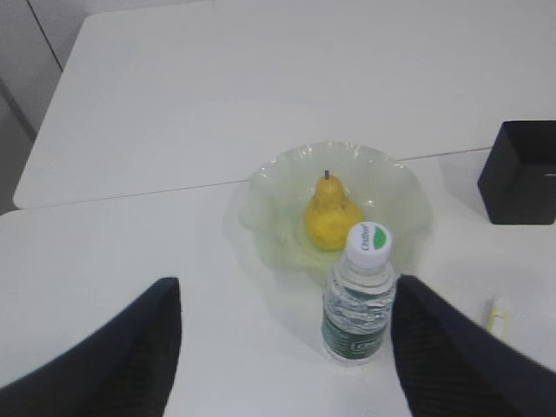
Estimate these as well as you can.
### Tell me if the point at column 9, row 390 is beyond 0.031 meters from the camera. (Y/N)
Y.

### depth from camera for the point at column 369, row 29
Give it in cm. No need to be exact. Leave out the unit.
87

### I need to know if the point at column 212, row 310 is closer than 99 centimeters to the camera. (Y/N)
Y.

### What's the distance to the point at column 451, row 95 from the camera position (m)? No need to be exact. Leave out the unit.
0.71

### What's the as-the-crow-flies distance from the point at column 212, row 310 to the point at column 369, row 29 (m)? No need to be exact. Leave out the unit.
0.66

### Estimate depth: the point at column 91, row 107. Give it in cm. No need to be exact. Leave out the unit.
75

